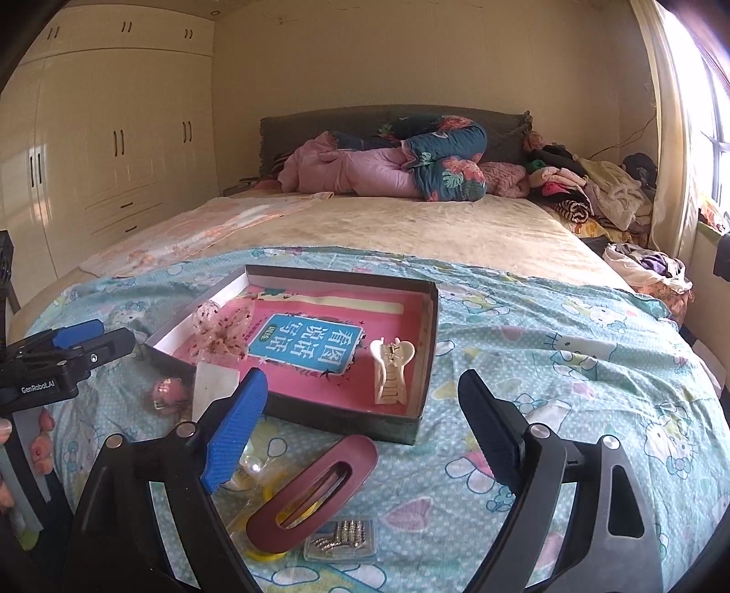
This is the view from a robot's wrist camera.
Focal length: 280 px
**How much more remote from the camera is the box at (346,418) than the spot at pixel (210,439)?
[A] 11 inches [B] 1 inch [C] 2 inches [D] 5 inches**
D

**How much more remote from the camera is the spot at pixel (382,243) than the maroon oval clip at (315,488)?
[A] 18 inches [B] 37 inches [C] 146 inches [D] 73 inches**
A

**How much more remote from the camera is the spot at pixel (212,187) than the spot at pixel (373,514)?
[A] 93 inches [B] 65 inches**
A

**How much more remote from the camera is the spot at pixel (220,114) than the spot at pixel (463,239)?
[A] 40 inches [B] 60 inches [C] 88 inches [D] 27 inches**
B

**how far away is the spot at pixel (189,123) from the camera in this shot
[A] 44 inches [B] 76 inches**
B

